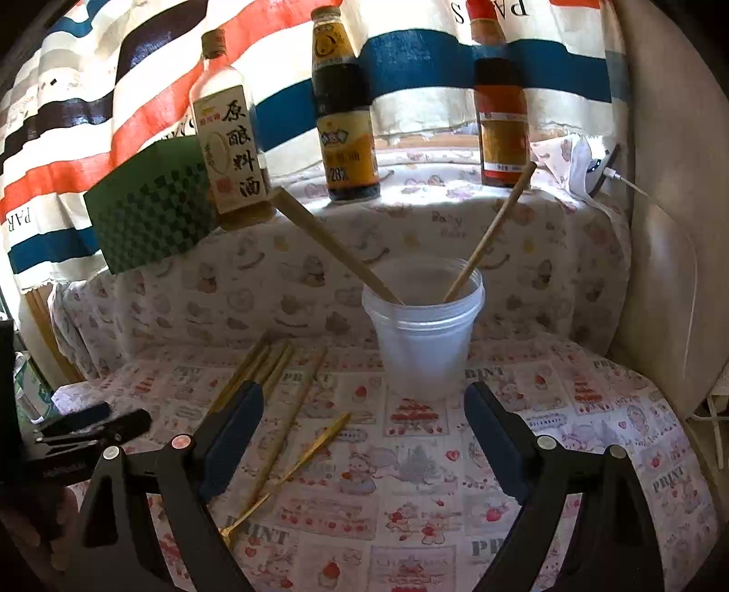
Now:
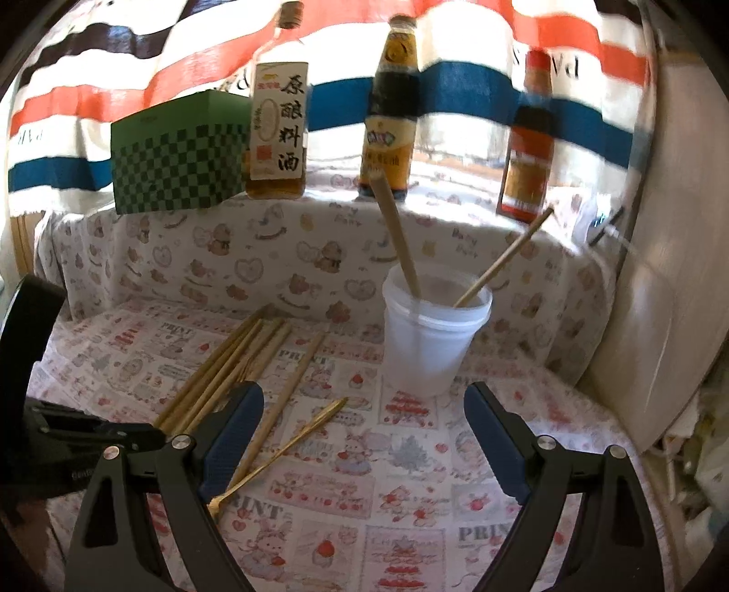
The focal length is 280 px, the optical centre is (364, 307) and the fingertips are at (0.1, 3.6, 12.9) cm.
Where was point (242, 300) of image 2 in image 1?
[244, 330]
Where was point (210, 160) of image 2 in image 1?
[176, 206]
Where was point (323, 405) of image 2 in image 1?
[326, 424]
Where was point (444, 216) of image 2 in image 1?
[421, 201]
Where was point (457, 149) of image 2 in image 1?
[413, 126]
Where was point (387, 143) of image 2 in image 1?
[341, 140]
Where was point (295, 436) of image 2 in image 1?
[300, 459]
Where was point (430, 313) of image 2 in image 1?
[412, 316]
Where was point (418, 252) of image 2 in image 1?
[400, 246]
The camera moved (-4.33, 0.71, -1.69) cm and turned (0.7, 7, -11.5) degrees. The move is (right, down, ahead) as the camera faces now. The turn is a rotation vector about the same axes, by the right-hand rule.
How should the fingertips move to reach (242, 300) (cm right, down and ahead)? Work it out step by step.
Match in image 1: (244, 330)
Lens distortion: small
Corrected for the turn = (244, 330) rotated by (-0.7, -7, 11.5) degrees = (198, 305)
Disparity in x = 198 - 242 = -44 px
Pixels from centre = 198 - 364 = -166 px
Depth = (focal length · move right - pixels from centre · move ahead) / disparity = (280 · (-4.33) - (-166) · (-1.69)) / (-44) = (-1212.4 - 280.54) / (-44) = -1492.94 / (-44) = 33.9 cm
Right of the camera ≈ -15.8 cm
Down from the camera ≈ -0.9 cm
From the fingertips = (right, down, depth) - fingertips = (-15.8, -0.9, 33.9) - (0.1, 3.6, 12.9) = (-15.9, -4.5, 21.0) cm
Is that point where the fingertips would close? no
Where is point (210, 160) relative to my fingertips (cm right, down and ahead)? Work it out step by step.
Match in image 1: (176, 206)
Lens distortion: too large to triangulate
Estimated depth ≈ 22.7 cm
Right of the camera ≈ -15.9 cm
Down from the camera ≈ -15.2 cm
From the fingertips = (right, down, depth) - fingertips = (-15.9, -15.2, 22.7) - (0.1, 3.6, 12.9) = (-16.0, -18.8, 9.8) cm
Is that point where the fingertips would close? no
